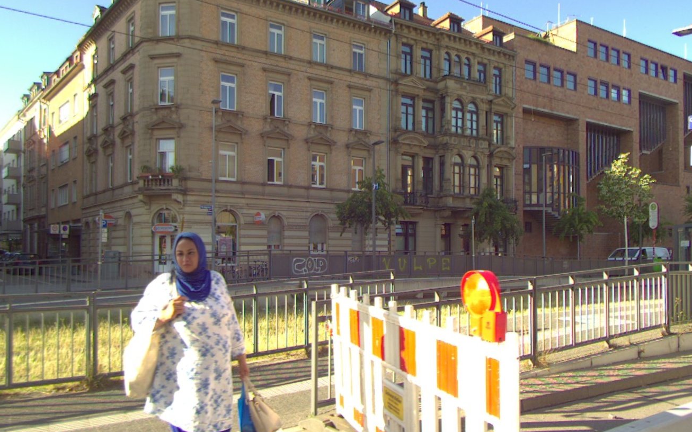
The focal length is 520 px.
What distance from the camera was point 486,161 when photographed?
1599 inches

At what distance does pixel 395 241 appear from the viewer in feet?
119

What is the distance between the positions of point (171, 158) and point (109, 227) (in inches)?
337

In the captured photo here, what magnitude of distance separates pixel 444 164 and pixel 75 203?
26.9m

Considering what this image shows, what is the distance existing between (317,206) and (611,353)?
1038 inches

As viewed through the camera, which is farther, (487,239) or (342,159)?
(487,239)

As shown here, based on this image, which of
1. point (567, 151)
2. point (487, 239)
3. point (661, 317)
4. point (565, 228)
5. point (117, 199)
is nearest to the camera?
point (661, 317)

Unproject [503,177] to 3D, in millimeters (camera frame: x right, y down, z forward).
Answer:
(12253, -2871, 41602)

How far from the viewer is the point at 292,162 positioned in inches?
1245

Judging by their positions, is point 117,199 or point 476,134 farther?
point 476,134

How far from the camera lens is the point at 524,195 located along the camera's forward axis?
1785 inches

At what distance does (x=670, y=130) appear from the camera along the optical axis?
5698cm

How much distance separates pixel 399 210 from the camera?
31.1 metres

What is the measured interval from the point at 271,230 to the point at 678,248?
2319 cm

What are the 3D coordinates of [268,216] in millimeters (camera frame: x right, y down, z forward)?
(-4671, 35, 30995)

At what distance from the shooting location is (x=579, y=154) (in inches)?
1871

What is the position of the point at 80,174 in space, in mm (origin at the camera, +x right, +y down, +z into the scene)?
(-19311, -2923, 37191)

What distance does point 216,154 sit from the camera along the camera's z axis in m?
29.2

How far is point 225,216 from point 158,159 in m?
5.98

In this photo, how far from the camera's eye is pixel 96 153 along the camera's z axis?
113 feet

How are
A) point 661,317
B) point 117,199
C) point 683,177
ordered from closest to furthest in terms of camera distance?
point 661,317, point 117,199, point 683,177

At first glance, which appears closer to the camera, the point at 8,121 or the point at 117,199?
the point at 117,199

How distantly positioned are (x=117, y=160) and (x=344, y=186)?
13952 millimetres
